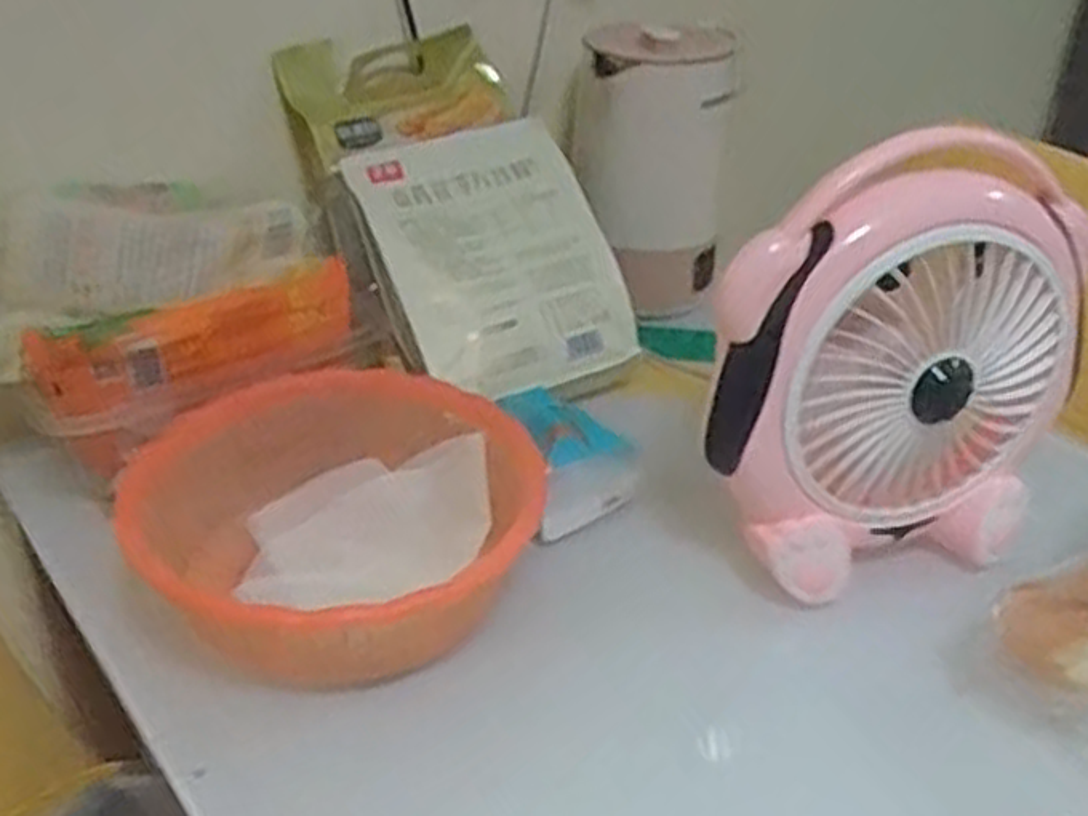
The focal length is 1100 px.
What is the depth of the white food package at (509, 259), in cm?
85.7
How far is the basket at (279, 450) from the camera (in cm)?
67.5
